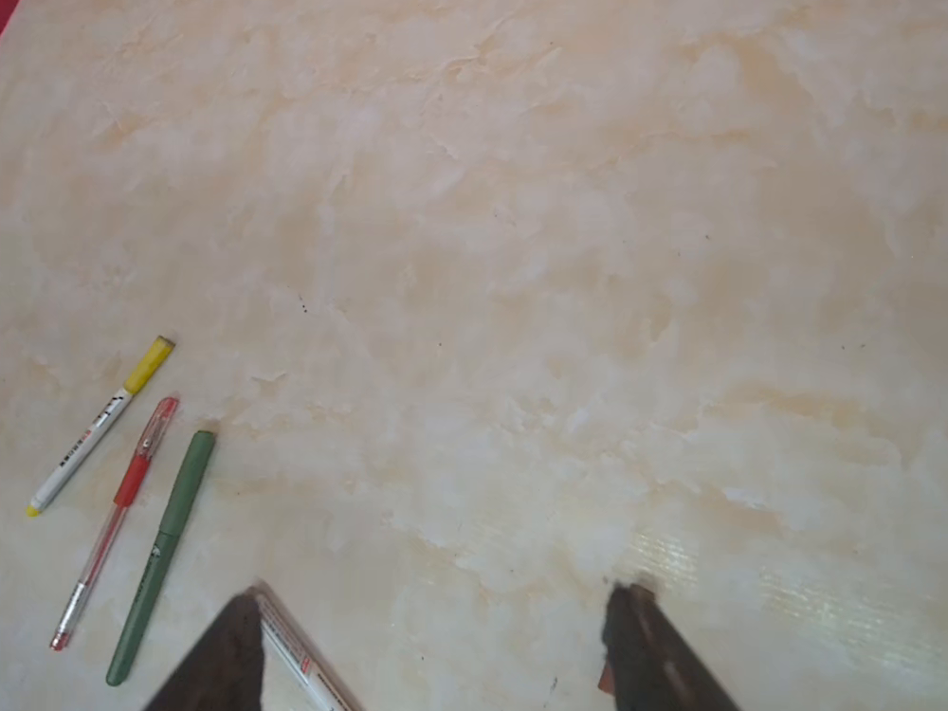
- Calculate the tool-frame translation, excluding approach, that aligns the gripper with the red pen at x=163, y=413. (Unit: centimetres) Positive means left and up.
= [17.4, -18.4]
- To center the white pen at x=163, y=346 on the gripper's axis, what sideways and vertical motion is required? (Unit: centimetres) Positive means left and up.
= [18.1, -15.6]
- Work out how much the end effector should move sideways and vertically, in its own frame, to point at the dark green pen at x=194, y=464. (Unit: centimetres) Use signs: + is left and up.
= [14.4, -19.2]
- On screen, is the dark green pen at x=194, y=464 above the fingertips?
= yes
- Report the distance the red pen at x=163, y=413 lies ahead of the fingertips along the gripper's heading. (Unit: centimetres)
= 27.1
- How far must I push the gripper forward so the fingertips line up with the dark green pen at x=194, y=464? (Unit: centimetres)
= 23.6
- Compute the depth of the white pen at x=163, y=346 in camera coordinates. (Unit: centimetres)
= 43.4
